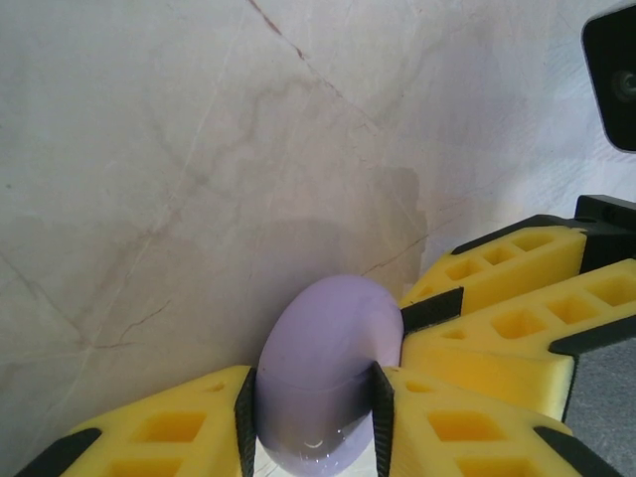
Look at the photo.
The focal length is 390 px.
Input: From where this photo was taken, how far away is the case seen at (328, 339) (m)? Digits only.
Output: 0.090
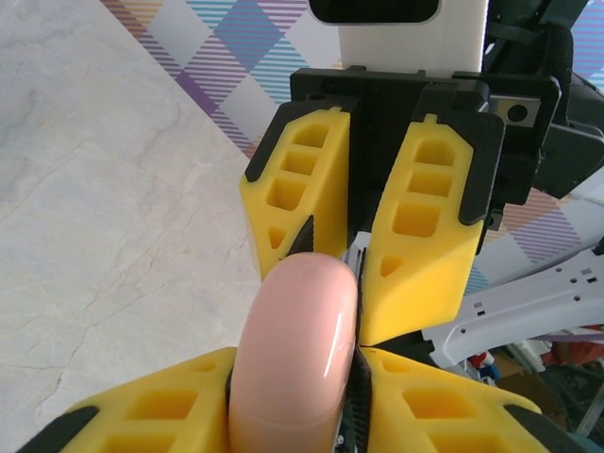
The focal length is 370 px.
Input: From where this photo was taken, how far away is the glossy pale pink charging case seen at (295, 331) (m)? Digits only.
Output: 0.064
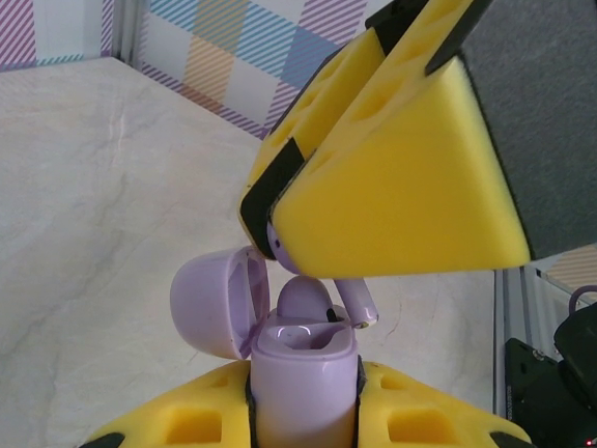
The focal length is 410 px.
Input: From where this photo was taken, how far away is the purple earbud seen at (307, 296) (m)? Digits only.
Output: 0.089
